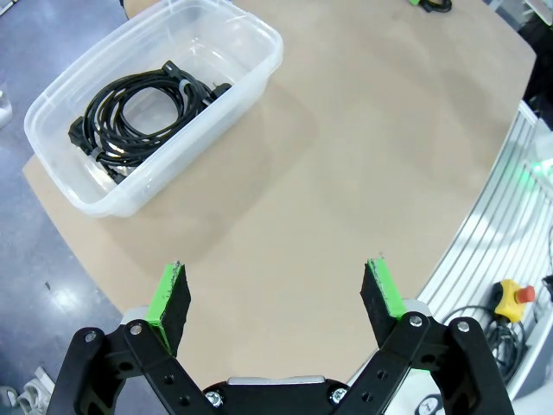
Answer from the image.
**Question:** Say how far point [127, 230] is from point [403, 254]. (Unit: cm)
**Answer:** 39.9 cm

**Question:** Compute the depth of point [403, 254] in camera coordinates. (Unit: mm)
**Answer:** 435 mm

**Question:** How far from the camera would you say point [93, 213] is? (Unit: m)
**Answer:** 0.297 m

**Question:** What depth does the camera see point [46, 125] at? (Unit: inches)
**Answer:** 13.4 in

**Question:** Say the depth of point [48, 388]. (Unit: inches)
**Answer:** 39.7 in

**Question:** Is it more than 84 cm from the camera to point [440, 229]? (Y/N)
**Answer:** N

